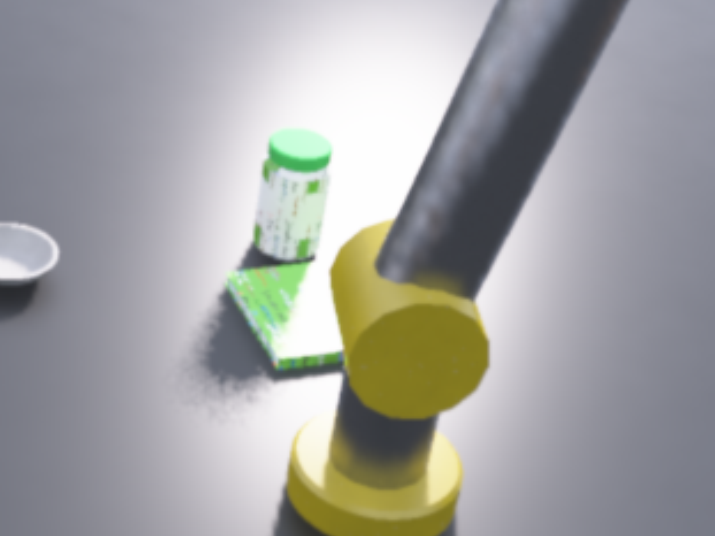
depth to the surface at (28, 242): 1.49 meters
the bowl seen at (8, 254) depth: 1.49 meters
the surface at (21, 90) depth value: 1.73 meters
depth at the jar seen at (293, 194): 1.51 meters
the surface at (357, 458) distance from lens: 1.25 meters
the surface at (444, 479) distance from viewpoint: 1.28 meters
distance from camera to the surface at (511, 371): 1.47 meters
